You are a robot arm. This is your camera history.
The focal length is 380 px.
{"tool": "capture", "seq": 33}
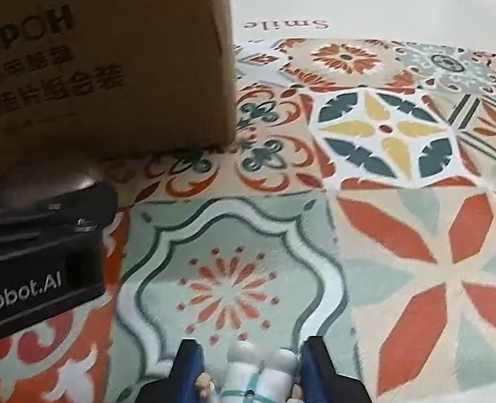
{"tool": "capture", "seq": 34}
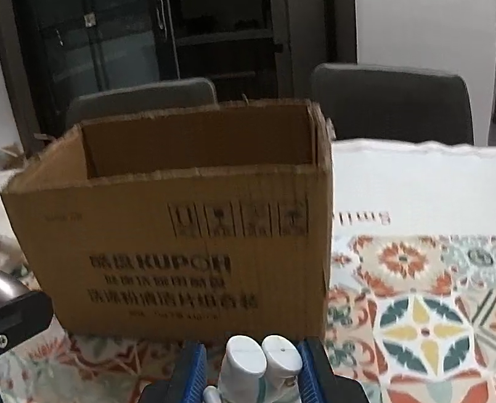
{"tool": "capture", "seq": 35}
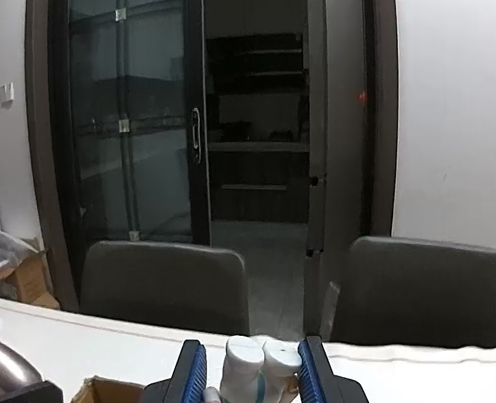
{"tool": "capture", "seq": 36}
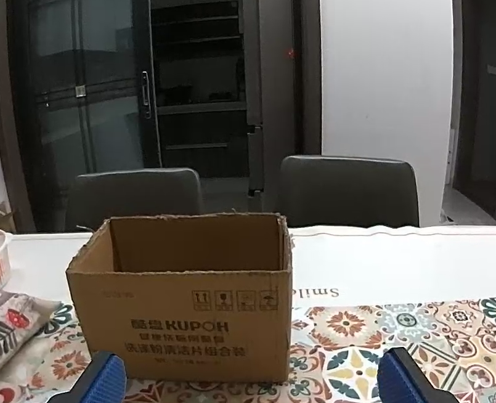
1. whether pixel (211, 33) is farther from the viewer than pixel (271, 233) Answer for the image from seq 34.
yep
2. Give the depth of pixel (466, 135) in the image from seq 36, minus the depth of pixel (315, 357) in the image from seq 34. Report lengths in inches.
125.4 inches
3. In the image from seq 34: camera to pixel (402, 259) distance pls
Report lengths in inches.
14.1 inches
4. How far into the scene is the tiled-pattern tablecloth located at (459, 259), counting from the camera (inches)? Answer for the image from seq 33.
5.6 inches
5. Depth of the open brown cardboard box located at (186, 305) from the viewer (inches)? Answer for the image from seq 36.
13.9 inches
